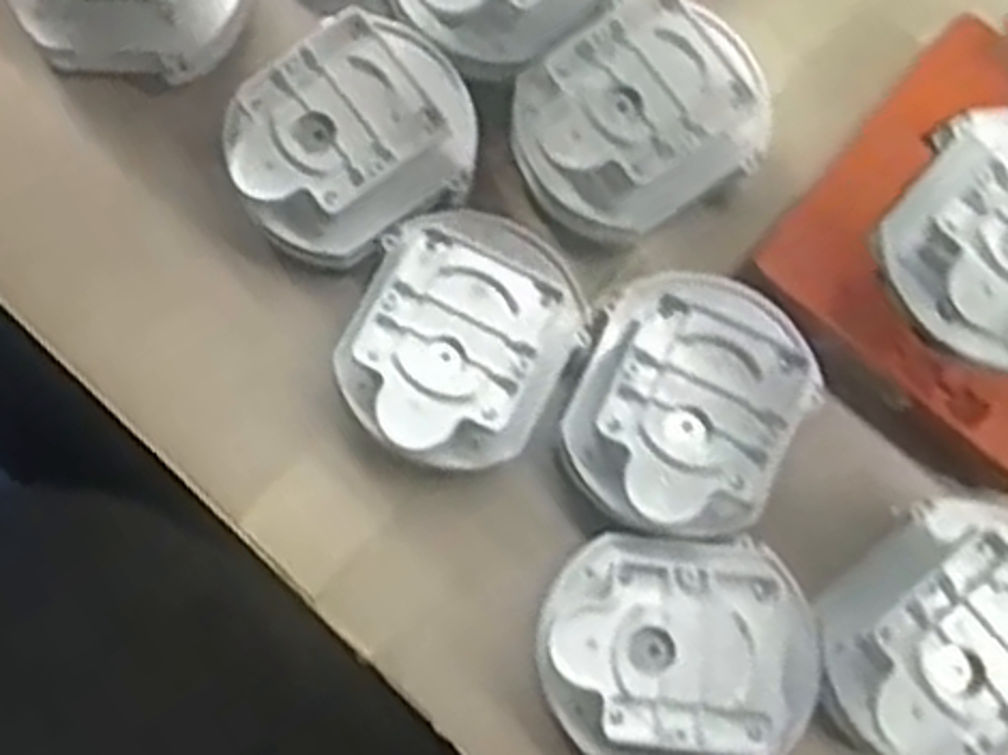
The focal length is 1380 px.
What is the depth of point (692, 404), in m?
0.35
